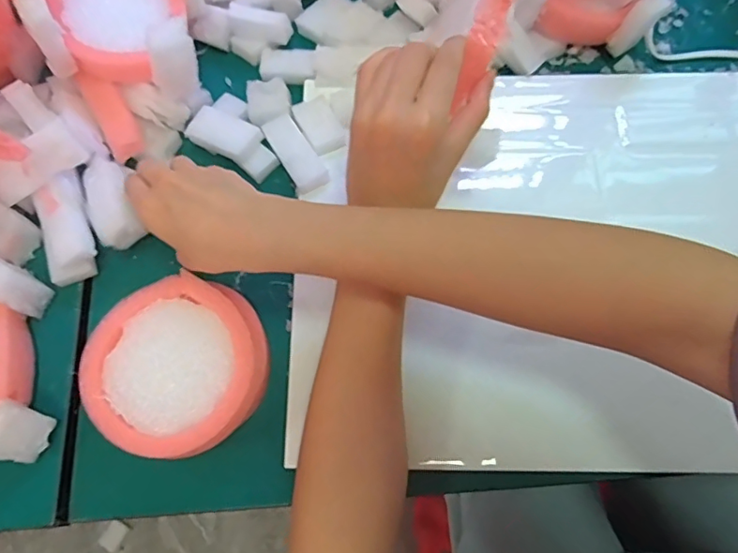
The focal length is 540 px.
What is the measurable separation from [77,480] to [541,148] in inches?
15.87

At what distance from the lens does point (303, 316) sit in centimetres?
37.1

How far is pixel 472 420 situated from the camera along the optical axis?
0.345 meters

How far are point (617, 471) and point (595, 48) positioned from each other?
33.1 centimetres

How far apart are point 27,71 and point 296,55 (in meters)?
0.223

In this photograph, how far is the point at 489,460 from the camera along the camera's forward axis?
33.7 centimetres

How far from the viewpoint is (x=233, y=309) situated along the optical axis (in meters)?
0.324

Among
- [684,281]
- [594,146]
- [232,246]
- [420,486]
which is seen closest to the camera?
[684,281]

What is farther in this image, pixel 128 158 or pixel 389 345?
pixel 128 158

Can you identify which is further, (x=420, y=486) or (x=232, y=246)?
(x=420, y=486)

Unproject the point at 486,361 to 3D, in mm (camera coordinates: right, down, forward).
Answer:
(75, 55, 355)

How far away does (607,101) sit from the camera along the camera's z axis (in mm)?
437

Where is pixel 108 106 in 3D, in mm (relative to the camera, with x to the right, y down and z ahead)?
(-196, -128, 401)

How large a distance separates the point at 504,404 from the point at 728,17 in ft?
1.278

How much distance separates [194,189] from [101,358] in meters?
0.114

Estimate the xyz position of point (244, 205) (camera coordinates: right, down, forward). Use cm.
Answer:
(-6.7, -3.8, 29.0)

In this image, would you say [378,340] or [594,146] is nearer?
[378,340]

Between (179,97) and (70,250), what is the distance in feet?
0.449

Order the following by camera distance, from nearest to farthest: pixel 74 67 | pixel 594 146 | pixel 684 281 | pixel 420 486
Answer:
pixel 684 281
pixel 420 486
pixel 74 67
pixel 594 146

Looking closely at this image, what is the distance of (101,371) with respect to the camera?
314 mm

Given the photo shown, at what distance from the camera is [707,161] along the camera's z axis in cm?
41.7

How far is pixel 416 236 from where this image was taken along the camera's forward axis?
0.273m

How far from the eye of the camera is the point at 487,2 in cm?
30.0
